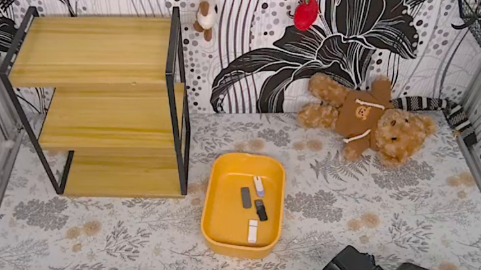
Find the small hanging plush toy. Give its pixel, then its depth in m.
(206, 15), 0.957 m
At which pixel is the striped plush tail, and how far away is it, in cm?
(457, 116), 123.1 cm
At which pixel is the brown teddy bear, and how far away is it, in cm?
(366, 119), 111.7 cm
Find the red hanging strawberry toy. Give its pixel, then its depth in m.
(305, 13), 0.961 m
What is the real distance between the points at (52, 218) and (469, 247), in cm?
89.8
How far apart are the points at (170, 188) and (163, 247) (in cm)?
14.2
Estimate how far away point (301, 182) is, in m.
1.103
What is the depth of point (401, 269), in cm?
64.0
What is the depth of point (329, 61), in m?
1.158
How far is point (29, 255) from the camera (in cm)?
98.7
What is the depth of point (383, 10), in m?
1.051
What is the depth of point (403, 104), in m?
1.239
